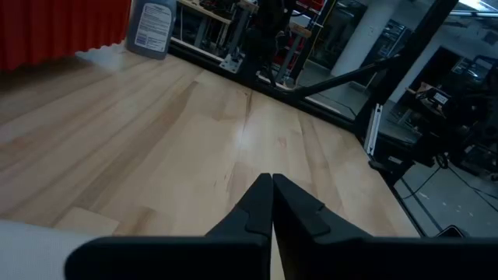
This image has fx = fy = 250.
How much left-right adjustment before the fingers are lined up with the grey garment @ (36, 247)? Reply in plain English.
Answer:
It comes to 14.1 cm left.
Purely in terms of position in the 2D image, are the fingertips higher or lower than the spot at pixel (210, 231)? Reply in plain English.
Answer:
In the 2D image, the fingertips appear higher than the spot at pixel (210, 231).
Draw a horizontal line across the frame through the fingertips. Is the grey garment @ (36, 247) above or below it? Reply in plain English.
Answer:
In the frame, the grey garment @ (36, 247) is below the fingertips.
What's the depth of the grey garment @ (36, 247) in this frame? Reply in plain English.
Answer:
Roughly 15.2 cm from the viewpoint.
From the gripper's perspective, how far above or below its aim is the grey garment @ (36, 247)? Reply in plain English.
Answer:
5.7 cm down relative to the gripper axis.
